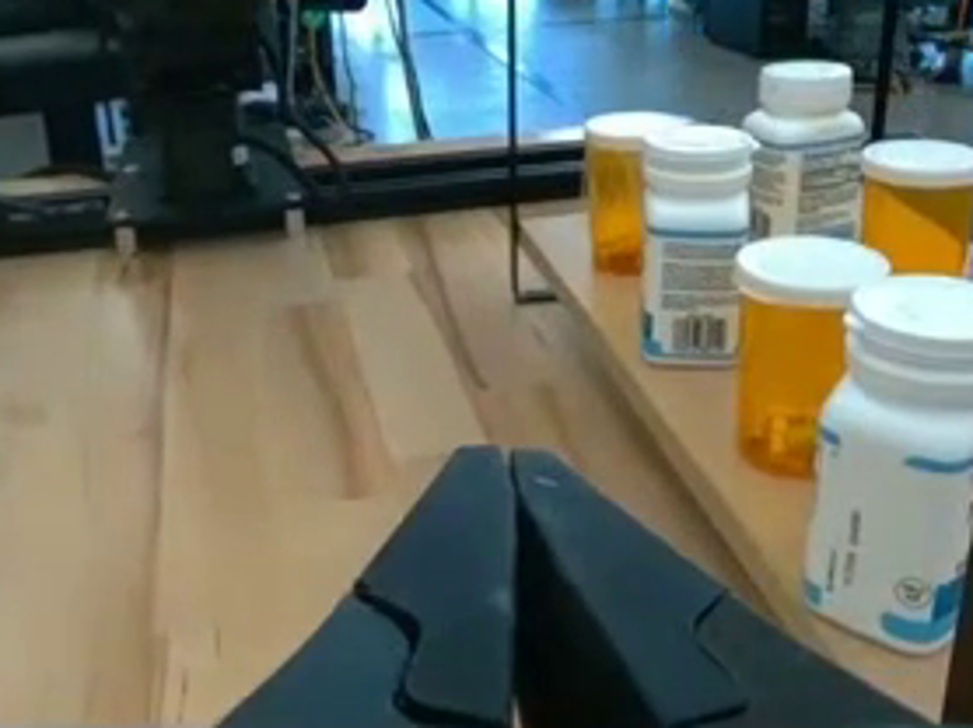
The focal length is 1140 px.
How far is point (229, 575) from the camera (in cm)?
40.1
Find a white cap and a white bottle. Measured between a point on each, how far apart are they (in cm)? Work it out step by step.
White cap: pixel (792, 271), depth ≈ 34.1 cm
White bottle: pixel (925, 323), depth ≈ 26.1 cm
Gap in the image plane ≈ 1.5 cm
Depth gap = 34.1 − 26.1 = 8.0 cm
Distance = √(gap in the image plane² + depth gap²) = √(1.5² + 8.0²) = 8.1 cm
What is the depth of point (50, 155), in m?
1.079
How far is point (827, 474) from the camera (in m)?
0.280
